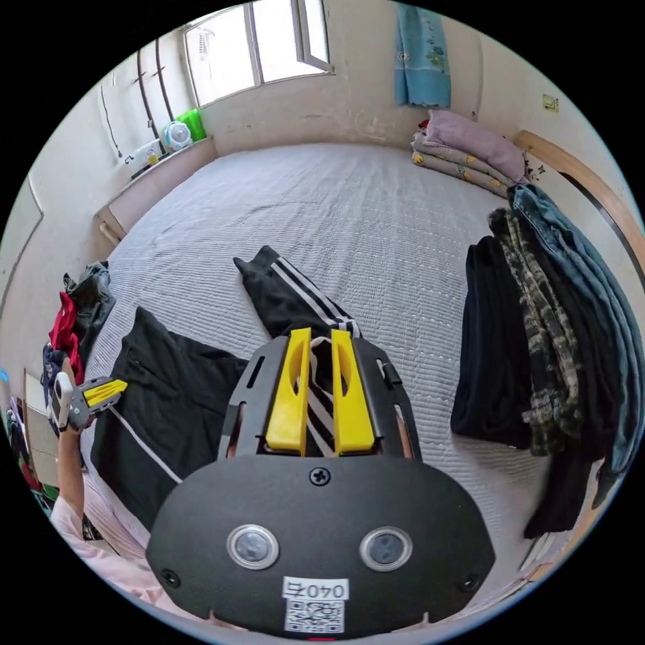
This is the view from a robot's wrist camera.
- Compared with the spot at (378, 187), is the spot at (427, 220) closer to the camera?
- yes
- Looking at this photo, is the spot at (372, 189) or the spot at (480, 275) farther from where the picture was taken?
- the spot at (372, 189)
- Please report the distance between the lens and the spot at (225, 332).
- approx. 310 mm
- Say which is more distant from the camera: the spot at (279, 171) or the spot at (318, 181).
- the spot at (279, 171)
